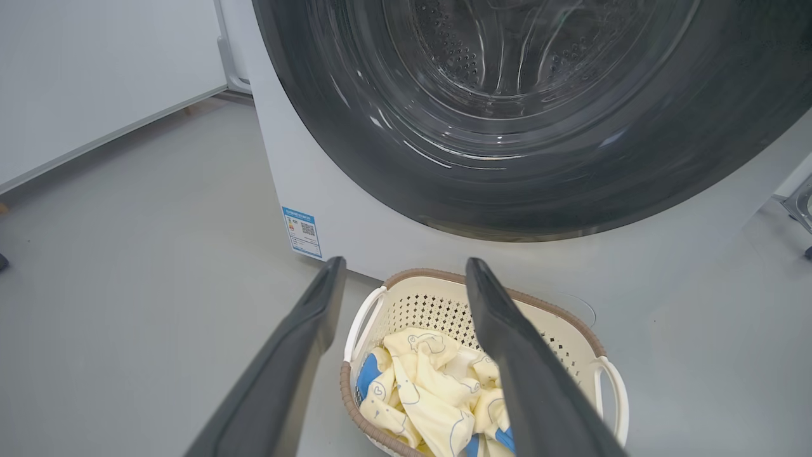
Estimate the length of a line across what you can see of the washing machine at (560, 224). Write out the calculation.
Actual size ≈ 61.1 cm
Edges: (285, 224), (743, 224)
Size in pixels = 743 − 285 = 458 px
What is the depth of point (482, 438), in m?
0.383
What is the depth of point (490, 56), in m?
0.354
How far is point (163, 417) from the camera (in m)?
0.413
